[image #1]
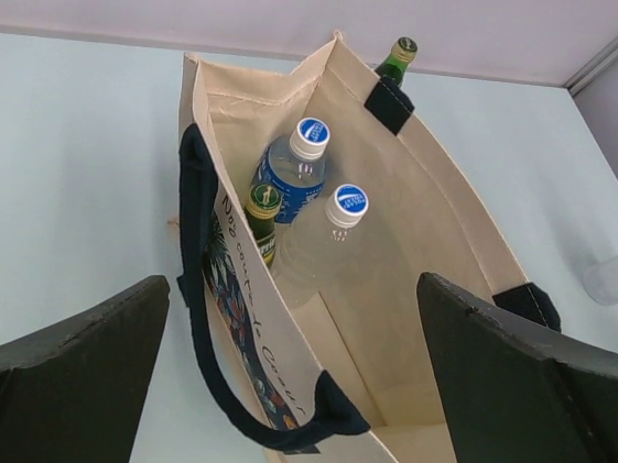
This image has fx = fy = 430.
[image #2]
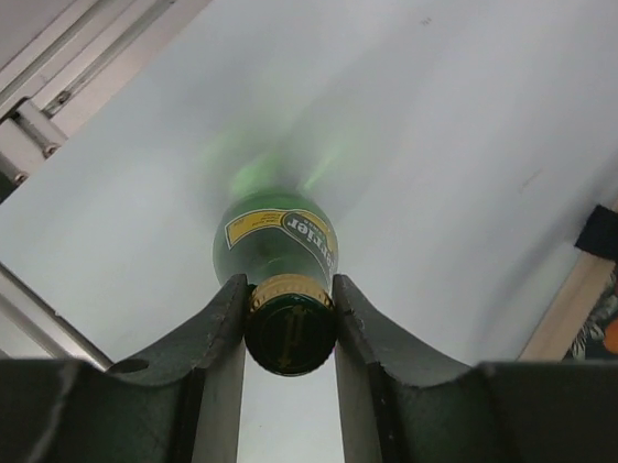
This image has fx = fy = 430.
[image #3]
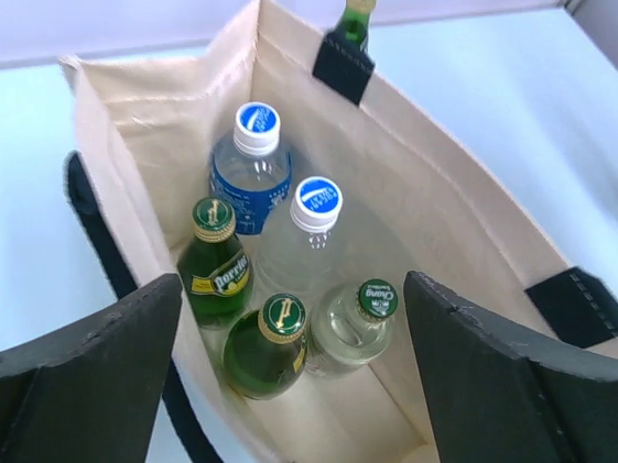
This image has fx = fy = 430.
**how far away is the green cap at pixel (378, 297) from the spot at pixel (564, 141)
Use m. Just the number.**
0.510

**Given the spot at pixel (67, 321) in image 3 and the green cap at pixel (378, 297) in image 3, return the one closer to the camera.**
green cap at pixel (378, 297) in image 3

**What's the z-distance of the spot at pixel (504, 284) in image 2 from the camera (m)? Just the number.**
0.336

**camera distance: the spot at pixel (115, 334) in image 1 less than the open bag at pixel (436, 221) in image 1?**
Yes.

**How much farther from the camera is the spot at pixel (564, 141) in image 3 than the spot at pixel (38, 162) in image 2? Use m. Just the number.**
0.344

